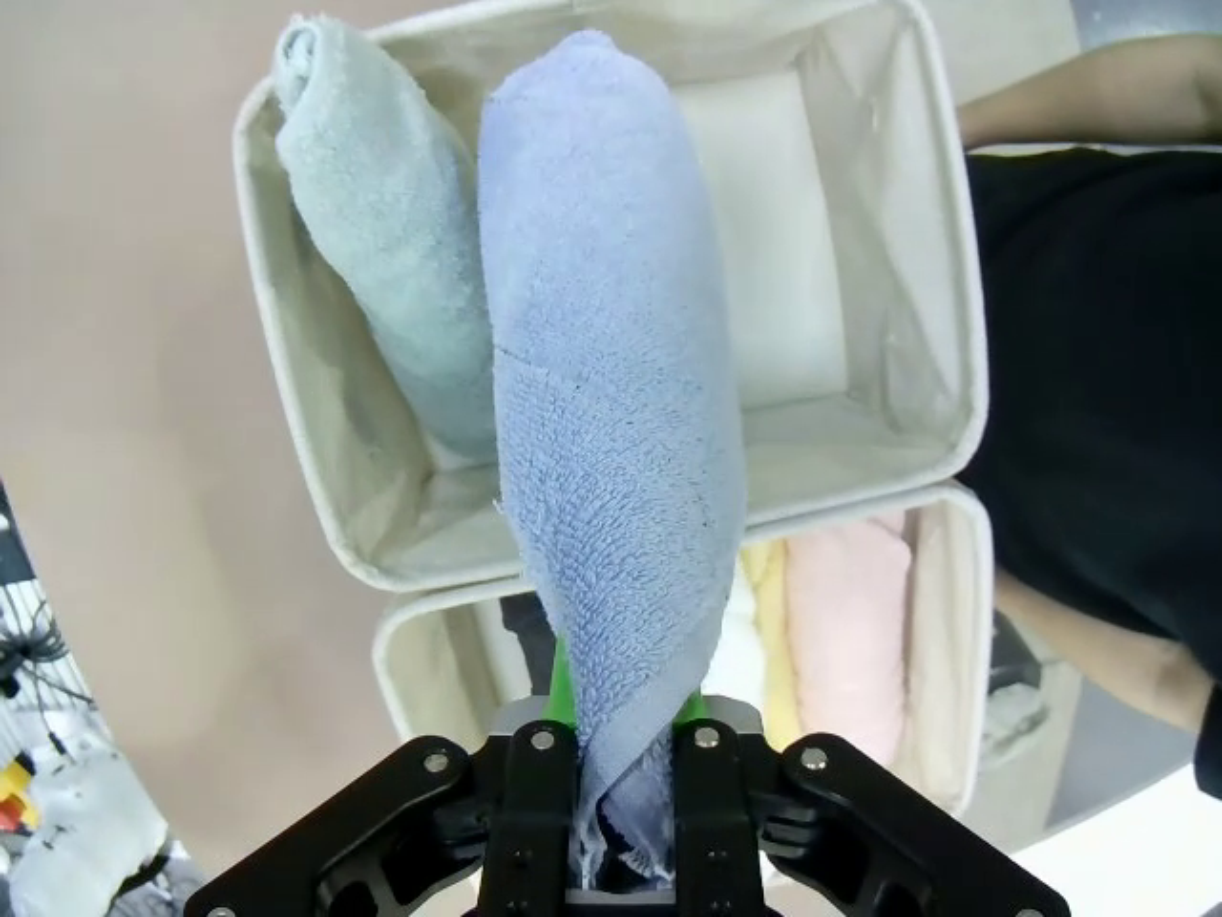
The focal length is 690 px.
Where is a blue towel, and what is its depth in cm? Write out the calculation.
Location: (617, 402)
Opposite edges: (501, 466), (741, 448)
Span in pixels = √((741 - 501)² + (466 - 448)²) = 241 px
Real span ≈ 4.8 cm
Depth = focal length × real span / span in pixels = 690 × 4.8 / 241 = 13.7 cm
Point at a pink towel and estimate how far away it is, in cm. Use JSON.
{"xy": [846, 574], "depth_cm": 35.0}
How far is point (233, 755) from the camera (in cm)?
46.7
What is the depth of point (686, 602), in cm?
11.9
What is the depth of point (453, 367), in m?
0.306
